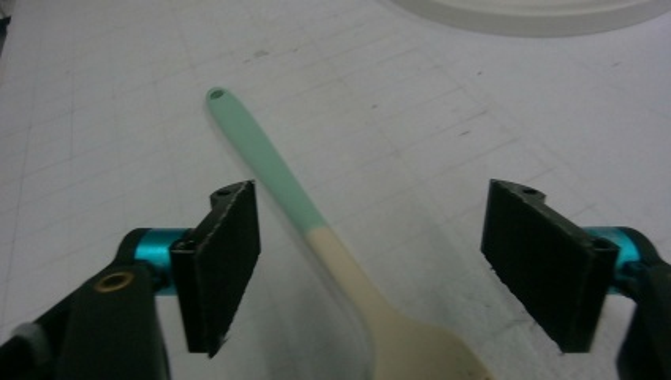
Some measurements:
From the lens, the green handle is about 16.5 centimeters away.
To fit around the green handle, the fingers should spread 1.3 centimeters.
